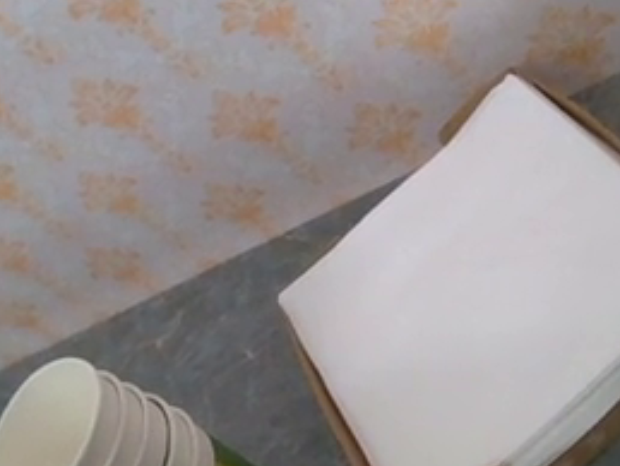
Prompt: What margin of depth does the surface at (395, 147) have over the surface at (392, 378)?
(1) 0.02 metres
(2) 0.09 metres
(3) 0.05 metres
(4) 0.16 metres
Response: 4

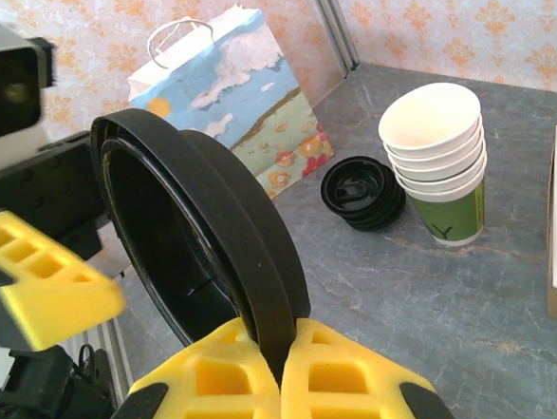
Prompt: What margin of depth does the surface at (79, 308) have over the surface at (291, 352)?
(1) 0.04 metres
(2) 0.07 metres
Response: 2

